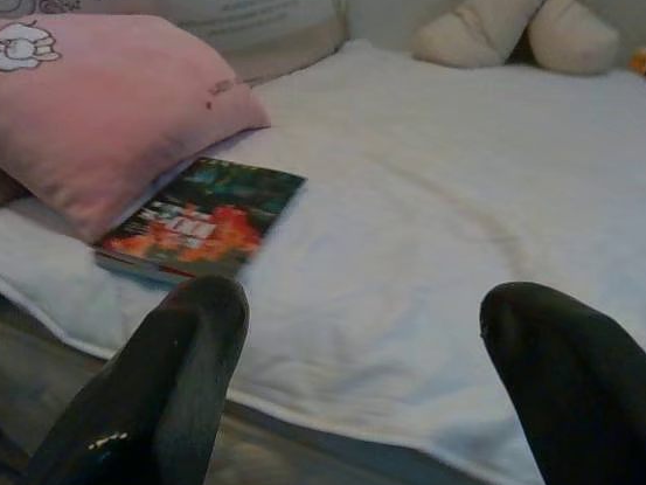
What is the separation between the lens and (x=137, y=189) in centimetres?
47.9

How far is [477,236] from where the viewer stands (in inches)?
19.22

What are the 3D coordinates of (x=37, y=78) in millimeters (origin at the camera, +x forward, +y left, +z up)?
(469, 277, 159)

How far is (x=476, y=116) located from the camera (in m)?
0.845

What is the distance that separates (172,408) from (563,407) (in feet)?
0.190

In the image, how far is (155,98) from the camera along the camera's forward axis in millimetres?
527

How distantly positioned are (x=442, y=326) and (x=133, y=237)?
11.58 inches

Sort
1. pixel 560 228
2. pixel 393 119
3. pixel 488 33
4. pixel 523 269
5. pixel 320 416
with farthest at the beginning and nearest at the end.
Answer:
pixel 488 33 → pixel 393 119 → pixel 560 228 → pixel 523 269 → pixel 320 416

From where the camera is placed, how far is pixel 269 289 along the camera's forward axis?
0.418m

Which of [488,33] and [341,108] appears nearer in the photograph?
[341,108]

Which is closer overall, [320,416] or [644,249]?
[320,416]

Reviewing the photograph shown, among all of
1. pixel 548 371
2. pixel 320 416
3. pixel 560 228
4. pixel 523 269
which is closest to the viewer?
pixel 548 371

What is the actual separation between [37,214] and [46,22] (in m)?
0.217

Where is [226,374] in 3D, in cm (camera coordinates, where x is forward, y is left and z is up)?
(9.1, 1.9, -2.6)

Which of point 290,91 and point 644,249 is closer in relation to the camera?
point 644,249

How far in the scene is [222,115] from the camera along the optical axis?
24.04 inches

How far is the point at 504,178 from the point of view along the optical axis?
61.6 centimetres

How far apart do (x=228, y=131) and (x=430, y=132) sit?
0.330 meters

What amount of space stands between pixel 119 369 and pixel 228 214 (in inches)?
17.08

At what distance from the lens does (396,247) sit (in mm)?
468

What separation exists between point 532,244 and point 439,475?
0.825ft

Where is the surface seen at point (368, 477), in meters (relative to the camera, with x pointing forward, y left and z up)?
(0.372, -0.037, -0.187)

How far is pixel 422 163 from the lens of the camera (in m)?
0.649
